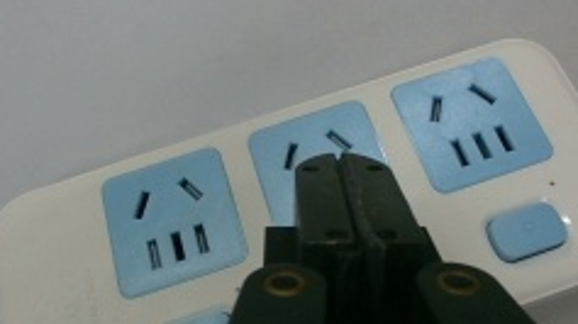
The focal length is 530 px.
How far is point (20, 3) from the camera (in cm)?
21.3
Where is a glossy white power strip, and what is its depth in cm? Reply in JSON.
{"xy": [69, 322], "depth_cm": 13.2}
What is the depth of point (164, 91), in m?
0.19
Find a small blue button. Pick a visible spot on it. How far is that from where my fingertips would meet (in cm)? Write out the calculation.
Where the fingertips would meet: pixel (343, 191), depth ≈ 11.2 cm
Small blue button: pixel (525, 230), depth ≈ 13.0 cm
Forward = object depth − fingertip depth = 13.0 − 11.2 = 1.8 cm
Right of the fingertips ≈ 4.7 cm
Down from the fingertips ≈ 1.1 cm
Straight-line distance = √(forward² + right² + down²) = √(1.8² + 4.7² + 1.1²) = 5.2 cm
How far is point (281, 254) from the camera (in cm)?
8.4
